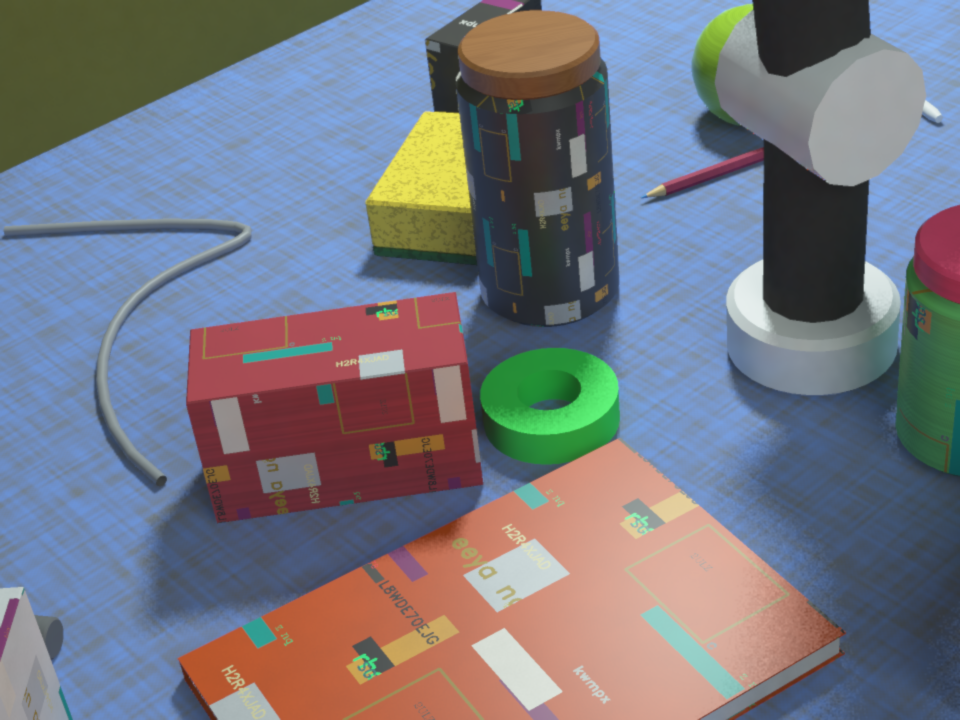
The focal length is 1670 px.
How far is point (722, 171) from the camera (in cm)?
99.6
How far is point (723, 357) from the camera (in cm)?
86.1
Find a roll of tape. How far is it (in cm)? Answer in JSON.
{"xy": [555, 426], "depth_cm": 80.0}
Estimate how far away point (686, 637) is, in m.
0.69
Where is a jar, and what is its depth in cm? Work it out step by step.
Pixel: (539, 166)
Edges: (527, 11), (547, 326)
Apparent span = √((547 - 527)² + (326 - 11)²) = 316 px
True span ≈ 16.4 cm
Distance = focal length · true span / apparent span = 1670 · 16.4 / 316 = 86.7 cm
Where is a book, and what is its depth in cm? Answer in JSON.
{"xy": [534, 617], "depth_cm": 71.0}
